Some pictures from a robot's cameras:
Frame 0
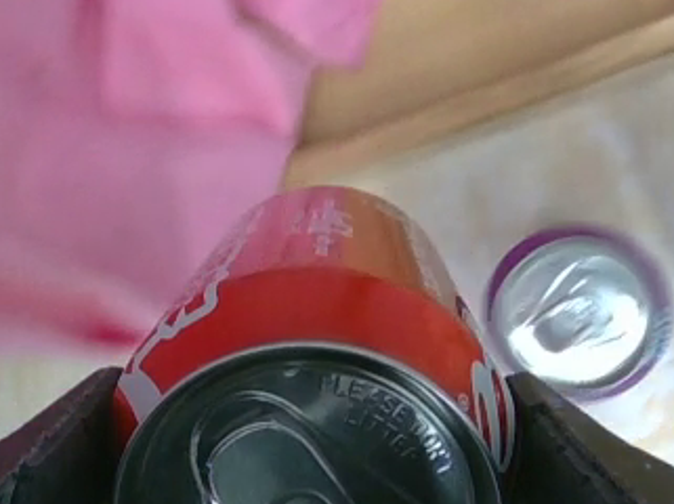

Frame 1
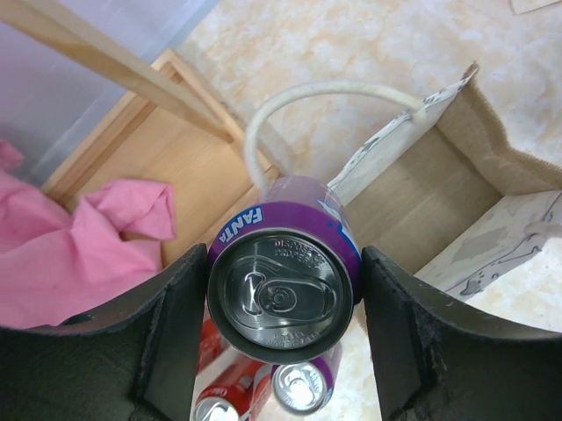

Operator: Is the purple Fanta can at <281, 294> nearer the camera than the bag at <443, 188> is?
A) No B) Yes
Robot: B
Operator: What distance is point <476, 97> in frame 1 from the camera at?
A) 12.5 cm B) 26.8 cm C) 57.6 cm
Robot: B
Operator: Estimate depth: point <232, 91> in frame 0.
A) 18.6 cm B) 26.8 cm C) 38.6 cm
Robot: C
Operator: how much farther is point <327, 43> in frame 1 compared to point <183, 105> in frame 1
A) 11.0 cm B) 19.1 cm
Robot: A
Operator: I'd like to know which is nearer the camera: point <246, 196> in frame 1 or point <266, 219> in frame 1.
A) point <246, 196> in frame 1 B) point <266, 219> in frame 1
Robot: B
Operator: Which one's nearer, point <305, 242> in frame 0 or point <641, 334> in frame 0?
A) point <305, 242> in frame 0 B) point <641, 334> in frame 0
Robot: A
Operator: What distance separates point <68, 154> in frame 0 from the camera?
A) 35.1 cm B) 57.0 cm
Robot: A
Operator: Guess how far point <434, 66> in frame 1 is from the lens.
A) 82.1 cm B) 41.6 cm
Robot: B
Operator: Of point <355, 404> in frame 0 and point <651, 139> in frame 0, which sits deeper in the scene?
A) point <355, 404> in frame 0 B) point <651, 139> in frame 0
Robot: B
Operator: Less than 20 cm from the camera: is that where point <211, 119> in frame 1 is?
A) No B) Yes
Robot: A
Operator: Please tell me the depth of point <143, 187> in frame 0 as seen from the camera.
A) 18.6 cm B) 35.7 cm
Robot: B
